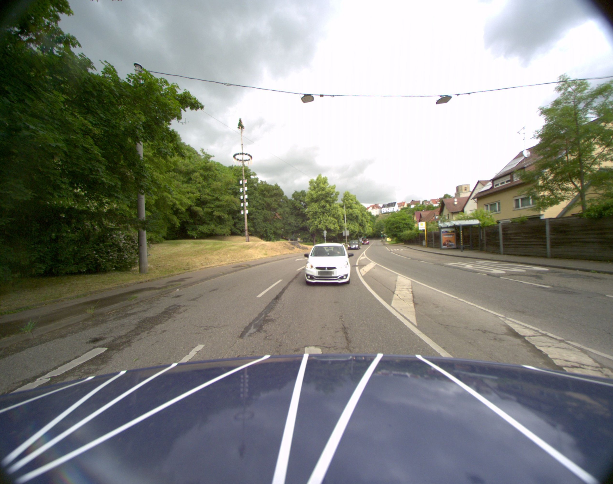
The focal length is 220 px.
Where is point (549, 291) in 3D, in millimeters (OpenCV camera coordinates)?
(7349, 1480, 6595)

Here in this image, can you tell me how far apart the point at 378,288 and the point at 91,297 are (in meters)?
9.30

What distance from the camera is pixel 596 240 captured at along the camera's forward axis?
938cm

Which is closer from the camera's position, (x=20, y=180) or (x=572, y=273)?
(x=20, y=180)

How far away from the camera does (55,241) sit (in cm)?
713

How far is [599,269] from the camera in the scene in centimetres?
834

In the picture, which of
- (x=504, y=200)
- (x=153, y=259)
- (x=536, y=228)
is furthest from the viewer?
(x=504, y=200)

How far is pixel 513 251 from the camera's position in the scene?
13.6m

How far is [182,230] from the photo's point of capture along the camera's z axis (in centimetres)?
4316

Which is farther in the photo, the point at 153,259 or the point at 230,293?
the point at 153,259

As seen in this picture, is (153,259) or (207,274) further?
(153,259)

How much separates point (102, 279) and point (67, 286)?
1287mm

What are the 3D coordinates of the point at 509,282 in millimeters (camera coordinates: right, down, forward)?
(7421, 1486, 8003)

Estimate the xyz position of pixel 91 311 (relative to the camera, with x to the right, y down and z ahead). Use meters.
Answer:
(-5.28, 1.71, 5.35)

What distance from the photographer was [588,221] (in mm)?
9625

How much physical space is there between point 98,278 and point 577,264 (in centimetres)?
2106

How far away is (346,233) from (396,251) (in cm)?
2615

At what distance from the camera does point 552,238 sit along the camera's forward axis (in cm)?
1115

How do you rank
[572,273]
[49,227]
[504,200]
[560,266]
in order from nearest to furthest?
[49,227], [572,273], [560,266], [504,200]

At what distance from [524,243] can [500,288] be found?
8671mm

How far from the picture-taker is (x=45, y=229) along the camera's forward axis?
711 cm

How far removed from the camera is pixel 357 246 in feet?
117

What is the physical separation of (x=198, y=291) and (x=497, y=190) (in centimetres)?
3408
